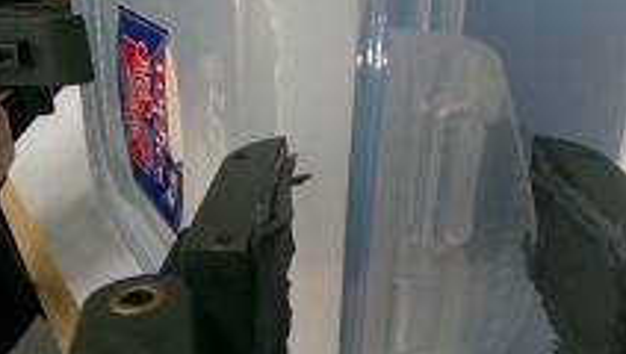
Report the depth value at the point at (54, 69).
A. 23.7 cm
B. 43.5 cm
Answer:
A
Report the depth value at the point at (69, 234).
A. 18.1 cm
B. 37.7 cm
C. 78.9 cm
Answer:
B
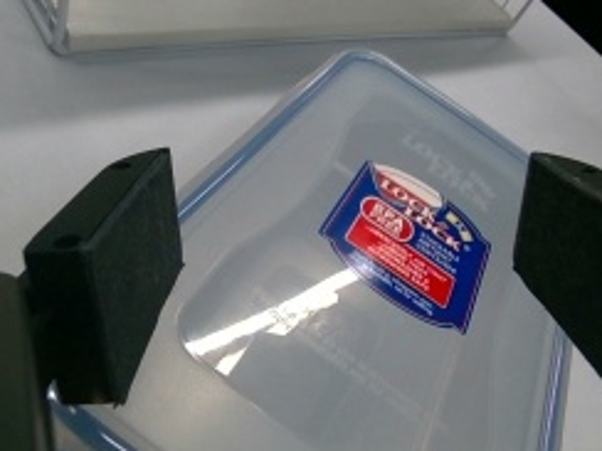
Report the depth value at the point at (124, 425).
A. 6.0 cm
B. 28.0 cm
C. 10.0 cm
D. 16.7 cm
Answer:
D
Report the depth value at the point at (289, 343).
A. 6.7 cm
B. 11.8 cm
C. 20.7 cm
Answer:
C
